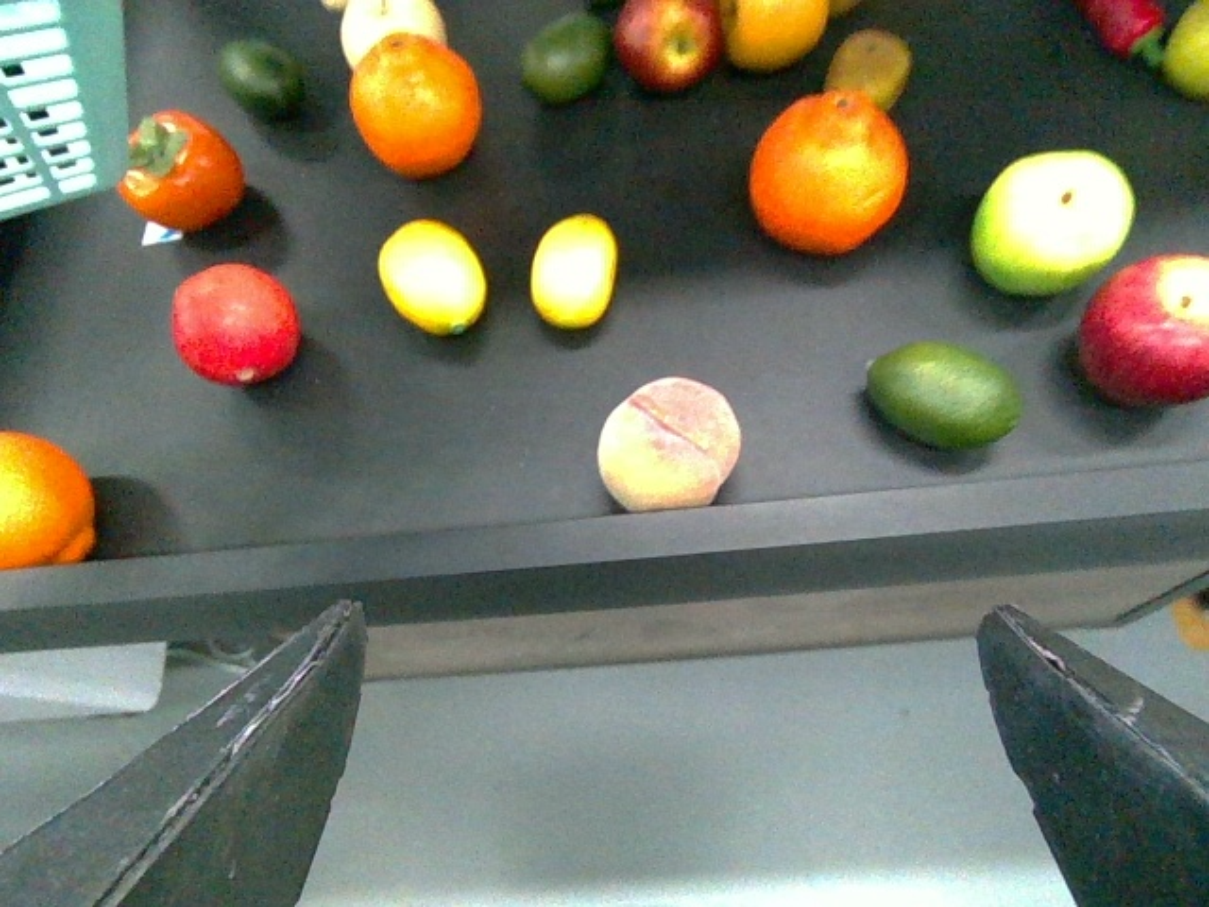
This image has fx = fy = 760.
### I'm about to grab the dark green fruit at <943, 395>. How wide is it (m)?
My estimate is 0.057 m.

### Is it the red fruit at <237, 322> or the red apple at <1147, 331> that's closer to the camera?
The red apple is closest.

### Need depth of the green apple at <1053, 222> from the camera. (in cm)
It's roughly 41.9 cm from the lens.

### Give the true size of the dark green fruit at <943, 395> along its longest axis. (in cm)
It comes to about 8.0 cm.

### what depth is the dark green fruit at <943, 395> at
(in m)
The dark green fruit at <943, 395> sits about 0.395 m away.

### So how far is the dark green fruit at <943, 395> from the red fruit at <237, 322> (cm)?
About 41.0 cm.

